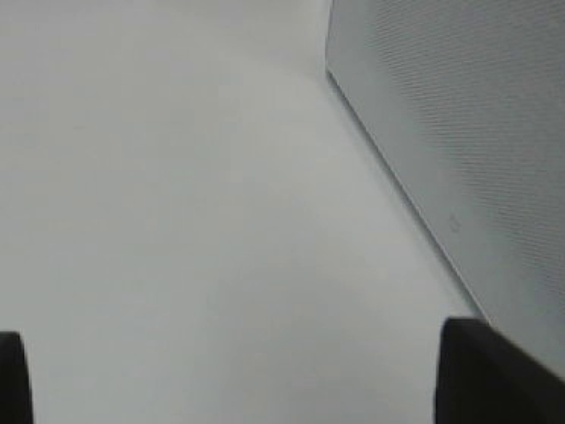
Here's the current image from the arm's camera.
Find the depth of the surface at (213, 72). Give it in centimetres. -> 55.2cm
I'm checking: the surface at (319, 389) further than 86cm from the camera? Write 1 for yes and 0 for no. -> 0
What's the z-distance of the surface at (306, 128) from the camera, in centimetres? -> 51.8cm
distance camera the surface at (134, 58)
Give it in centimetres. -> 55.8cm
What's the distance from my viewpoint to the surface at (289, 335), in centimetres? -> 41.3cm
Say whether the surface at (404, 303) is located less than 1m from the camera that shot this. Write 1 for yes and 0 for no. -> 1
